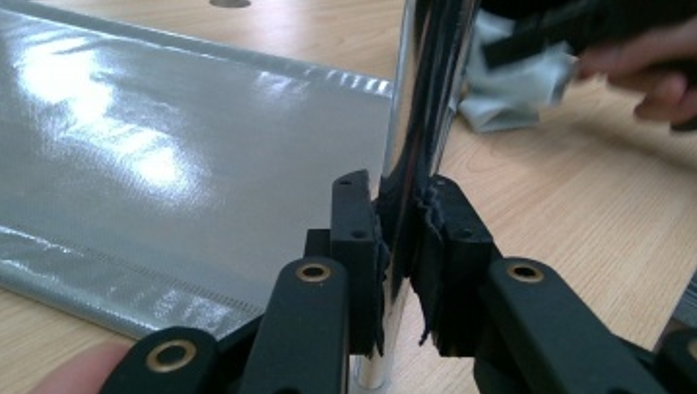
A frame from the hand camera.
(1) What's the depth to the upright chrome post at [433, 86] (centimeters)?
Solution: 7.7cm
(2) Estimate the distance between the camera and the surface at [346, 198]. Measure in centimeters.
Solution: 9.6cm
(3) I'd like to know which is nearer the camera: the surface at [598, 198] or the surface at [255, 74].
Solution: The surface at [598, 198]
